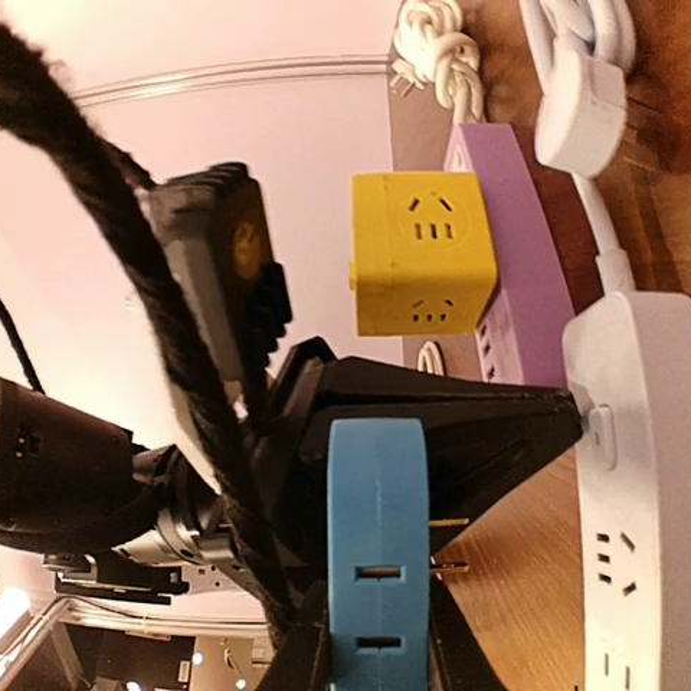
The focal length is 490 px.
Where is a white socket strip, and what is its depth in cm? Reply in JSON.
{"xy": [638, 367], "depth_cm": 10.8}
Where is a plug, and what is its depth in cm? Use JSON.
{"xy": [583, 107], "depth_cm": 10.9}
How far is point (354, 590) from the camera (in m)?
0.071
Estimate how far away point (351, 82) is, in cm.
76.1
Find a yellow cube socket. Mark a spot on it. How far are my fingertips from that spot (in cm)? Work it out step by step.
Where the fingertips would meet: at (376, 603), depth ≈ 9.2 cm
Yellow cube socket: at (423, 269), depth ≈ 19.1 cm
Forward = object depth - fingertip depth = 19.1 - 9.2 = 9.9 cm
Right of the fingertips ≈ 2.0 cm
Down from the fingertips ≈ -8.3 cm
Distance = sqrt(forward^2 + right^2 + down^2) = sqrt(9.9^2 + 2.0^2 + (-8.3)^2) = 13.1 cm
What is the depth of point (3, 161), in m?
0.715
